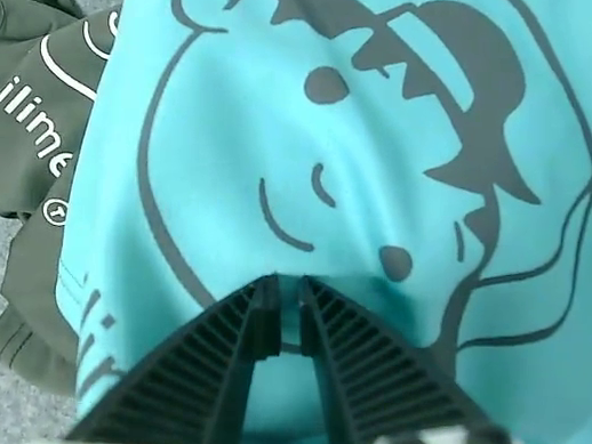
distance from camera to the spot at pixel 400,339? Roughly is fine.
102 millimeters
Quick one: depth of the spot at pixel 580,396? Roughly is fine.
140 millimeters
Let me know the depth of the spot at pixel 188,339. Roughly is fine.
104 millimeters
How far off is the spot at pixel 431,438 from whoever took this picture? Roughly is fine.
76 millimeters
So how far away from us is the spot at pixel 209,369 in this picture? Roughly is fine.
97 millimeters
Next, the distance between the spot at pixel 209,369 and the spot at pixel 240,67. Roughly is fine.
75 millimeters
